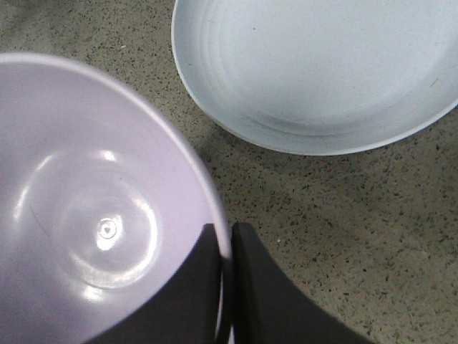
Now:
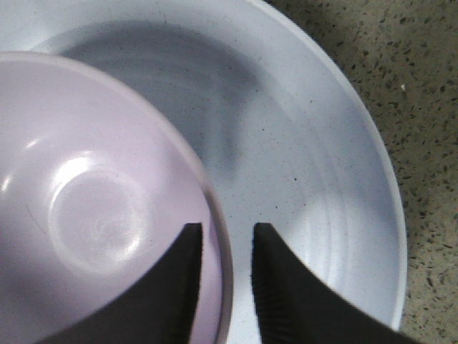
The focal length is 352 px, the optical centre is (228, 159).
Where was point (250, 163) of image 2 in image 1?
out of view
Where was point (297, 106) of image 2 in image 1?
out of view
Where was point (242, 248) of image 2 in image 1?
[397, 18]
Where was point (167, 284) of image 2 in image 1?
on the gripper
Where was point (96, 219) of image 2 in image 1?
[300, 14]
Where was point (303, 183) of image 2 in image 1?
out of view
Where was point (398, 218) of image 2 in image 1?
out of view
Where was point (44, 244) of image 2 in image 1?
[264, 31]
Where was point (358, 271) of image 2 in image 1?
out of view
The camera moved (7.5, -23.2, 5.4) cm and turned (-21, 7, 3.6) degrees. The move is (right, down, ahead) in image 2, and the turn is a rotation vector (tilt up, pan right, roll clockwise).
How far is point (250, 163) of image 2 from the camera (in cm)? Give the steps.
In image 1: out of view, so can't triangulate
Depth ≈ 15.2 cm
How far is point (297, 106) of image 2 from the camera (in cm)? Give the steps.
In image 1: out of view, so can't triangulate
Depth ≈ 14.2 cm
